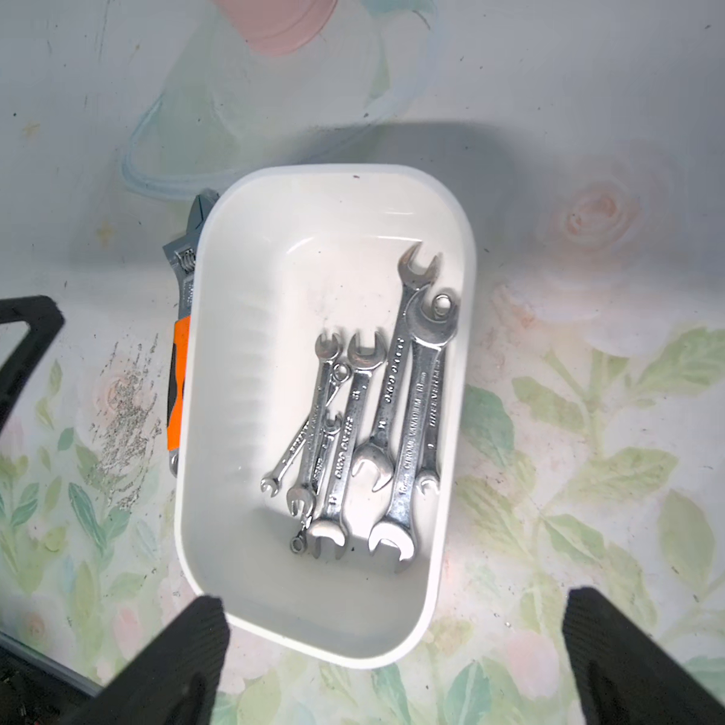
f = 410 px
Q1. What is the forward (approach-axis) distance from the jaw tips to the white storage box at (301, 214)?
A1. Something like 22.1 cm.

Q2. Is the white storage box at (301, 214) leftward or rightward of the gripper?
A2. Looks like left.

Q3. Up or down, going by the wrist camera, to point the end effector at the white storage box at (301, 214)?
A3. In the picture, up.

